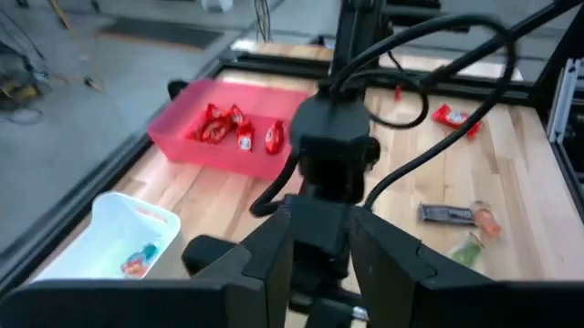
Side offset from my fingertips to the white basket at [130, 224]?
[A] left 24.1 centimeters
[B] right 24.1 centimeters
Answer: [A] left 24.1 centimeters
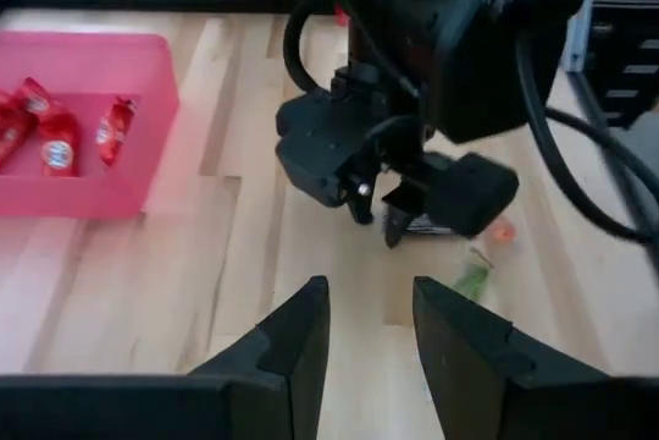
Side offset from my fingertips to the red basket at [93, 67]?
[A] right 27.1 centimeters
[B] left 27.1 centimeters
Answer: [B] left 27.1 centimeters
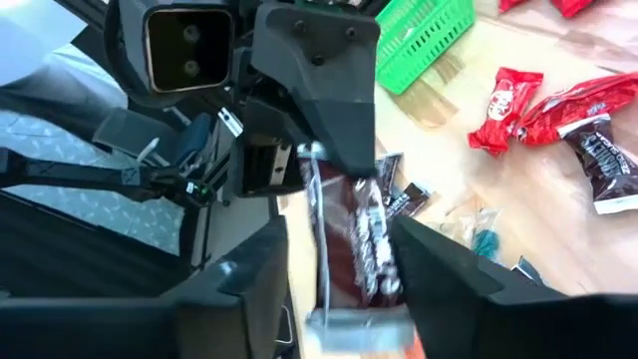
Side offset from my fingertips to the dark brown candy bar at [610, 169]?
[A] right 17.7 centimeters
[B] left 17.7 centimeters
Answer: [A] right 17.7 centimeters
